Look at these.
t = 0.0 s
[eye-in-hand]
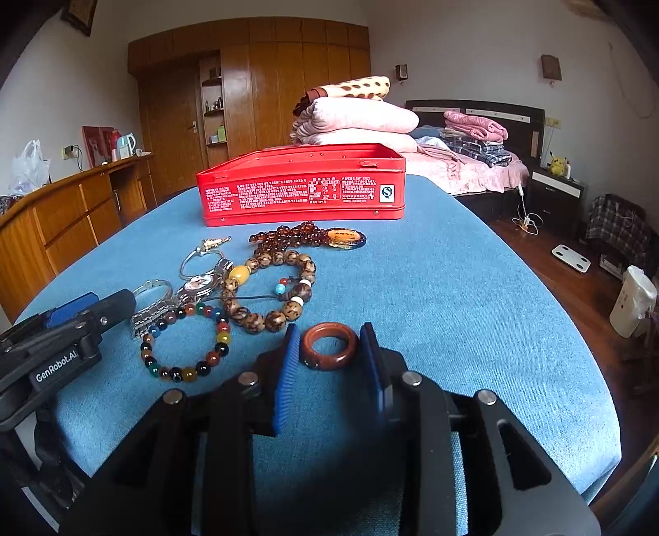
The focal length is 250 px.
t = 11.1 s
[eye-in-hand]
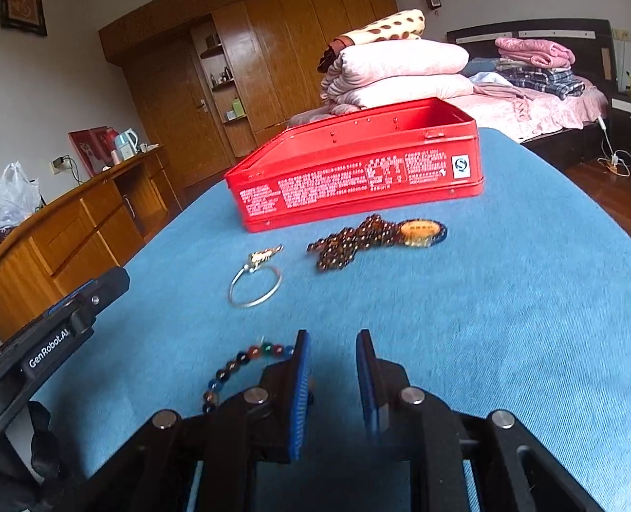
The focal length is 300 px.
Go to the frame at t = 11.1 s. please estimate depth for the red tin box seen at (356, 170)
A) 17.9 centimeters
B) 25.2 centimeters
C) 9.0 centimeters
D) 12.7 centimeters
B

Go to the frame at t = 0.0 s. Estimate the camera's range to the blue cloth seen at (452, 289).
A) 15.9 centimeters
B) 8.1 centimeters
A

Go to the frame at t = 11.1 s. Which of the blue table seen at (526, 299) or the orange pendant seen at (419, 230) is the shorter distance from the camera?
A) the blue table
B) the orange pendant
A

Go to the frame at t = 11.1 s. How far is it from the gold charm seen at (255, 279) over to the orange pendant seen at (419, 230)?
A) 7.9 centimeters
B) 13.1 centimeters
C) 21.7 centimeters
B

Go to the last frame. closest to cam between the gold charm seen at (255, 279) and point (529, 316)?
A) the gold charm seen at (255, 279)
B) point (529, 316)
B

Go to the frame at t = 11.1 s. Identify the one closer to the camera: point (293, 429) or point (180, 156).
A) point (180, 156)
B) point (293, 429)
B

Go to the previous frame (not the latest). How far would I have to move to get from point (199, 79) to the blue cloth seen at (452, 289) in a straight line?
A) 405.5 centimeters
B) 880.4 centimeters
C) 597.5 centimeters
A

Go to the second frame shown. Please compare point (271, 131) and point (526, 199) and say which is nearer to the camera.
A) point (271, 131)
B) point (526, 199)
B

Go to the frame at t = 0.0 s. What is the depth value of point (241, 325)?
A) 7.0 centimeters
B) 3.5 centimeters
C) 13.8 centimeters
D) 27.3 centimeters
C

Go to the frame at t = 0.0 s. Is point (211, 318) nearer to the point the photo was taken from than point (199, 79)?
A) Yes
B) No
A

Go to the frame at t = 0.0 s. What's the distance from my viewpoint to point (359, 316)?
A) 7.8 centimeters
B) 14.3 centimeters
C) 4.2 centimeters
B

